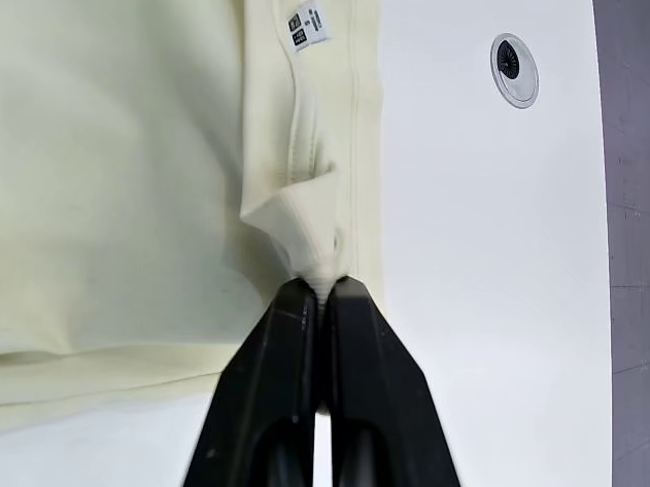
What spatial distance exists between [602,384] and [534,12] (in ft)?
1.138

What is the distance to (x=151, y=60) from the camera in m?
0.133

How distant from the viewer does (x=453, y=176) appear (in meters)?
0.227

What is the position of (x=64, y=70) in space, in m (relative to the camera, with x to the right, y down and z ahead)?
(-0.101, -0.067, 0.123)

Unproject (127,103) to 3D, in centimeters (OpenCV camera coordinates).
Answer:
(-8.1, -5.8, 13.2)

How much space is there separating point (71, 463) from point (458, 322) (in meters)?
0.216

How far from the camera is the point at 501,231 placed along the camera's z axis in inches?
9.56

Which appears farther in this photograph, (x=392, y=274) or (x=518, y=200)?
(x=518, y=200)

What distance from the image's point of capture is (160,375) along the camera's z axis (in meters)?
0.125

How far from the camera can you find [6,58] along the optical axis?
0.115 m

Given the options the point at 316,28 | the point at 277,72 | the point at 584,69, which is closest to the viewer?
the point at 277,72

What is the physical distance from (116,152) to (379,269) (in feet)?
0.467

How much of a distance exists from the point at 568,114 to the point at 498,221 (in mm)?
153

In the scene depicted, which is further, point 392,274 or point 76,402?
point 392,274

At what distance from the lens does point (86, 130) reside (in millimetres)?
127

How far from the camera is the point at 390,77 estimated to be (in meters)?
0.208

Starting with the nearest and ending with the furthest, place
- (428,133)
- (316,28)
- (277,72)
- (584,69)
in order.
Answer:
(277,72)
(316,28)
(428,133)
(584,69)

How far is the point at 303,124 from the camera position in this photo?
0.357ft

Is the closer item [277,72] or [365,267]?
[277,72]

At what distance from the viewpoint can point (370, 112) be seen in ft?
0.633

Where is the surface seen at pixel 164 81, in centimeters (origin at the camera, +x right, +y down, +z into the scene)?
(-6.6, -6.6, 13.2)

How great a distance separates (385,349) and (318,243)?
3.1 cm

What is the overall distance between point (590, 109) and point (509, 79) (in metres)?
0.127
